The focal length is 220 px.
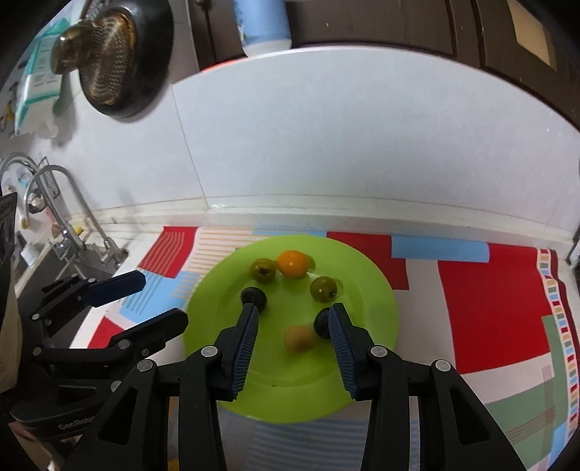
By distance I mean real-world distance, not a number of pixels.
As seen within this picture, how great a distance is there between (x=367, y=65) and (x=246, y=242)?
0.269 meters

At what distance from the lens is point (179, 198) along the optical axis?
1.114 feet

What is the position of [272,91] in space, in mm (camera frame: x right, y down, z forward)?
(-23, -172, 199)

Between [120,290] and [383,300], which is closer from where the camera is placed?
[120,290]

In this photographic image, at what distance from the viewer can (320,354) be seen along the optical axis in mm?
188

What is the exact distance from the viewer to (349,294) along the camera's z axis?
0.749 feet

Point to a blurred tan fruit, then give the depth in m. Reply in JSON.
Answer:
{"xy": [299, 338], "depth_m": 0.184}

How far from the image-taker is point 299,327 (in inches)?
7.58

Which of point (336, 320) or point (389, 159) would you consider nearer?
point (336, 320)

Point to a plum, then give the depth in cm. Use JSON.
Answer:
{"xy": [321, 324], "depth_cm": 18.7}

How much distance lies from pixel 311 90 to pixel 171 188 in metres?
0.270

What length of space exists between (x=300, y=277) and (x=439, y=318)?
0.165 m

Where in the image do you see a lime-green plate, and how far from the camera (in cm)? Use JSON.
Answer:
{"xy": [373, 290], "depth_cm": 21.8}

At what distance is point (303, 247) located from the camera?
27.6 centimetres

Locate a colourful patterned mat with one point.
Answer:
(489, 301)

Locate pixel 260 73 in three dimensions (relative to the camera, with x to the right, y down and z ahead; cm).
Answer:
(-3.6, -19.0, 18.5)

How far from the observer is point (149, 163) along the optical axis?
11.70 inches

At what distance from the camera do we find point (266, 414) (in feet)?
0.463

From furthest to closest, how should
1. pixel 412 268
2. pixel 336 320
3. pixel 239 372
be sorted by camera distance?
pixel 412 268 → pixel 336 320 → pixel 239 372

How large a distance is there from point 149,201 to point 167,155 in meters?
0.124

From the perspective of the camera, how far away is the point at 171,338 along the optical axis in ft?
0.370
